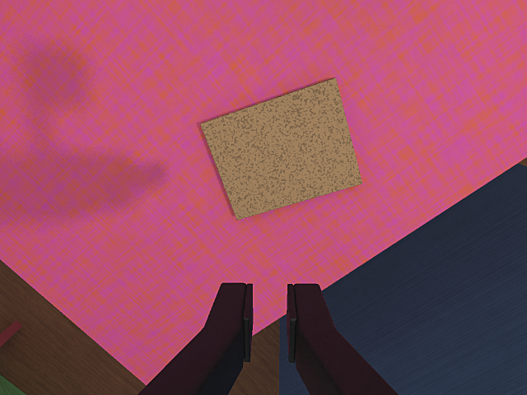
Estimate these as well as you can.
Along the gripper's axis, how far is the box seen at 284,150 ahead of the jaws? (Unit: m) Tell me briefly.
Something like 0.286 m.
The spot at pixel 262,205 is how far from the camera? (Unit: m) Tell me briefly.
I'd say 0.422 m.
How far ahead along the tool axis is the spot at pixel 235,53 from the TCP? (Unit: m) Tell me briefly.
About 0.307 m along the axis.
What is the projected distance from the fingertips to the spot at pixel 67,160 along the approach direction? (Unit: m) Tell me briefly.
Close to 0.315 m.
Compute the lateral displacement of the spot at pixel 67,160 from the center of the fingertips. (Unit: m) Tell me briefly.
0.258 m to the left, roughly.
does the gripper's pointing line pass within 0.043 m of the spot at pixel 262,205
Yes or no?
No
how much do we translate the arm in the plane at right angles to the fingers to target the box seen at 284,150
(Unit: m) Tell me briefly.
0.016 m to the right and 0.004 m up.
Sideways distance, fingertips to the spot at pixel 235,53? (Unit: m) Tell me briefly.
Estimate: 0.040 m to the left.
